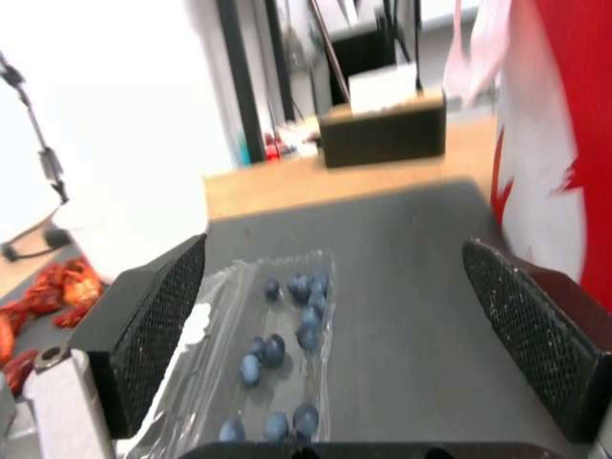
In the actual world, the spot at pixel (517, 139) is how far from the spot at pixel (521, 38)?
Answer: About 2.2 inches
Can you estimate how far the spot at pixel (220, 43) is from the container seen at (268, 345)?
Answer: About 32.0 inches
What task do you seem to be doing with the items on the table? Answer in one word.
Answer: Sorting
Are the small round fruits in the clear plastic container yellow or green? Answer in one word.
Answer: Blue
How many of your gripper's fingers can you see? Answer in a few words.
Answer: Two fingers
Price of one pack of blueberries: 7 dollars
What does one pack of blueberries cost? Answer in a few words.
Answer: 7 dollars
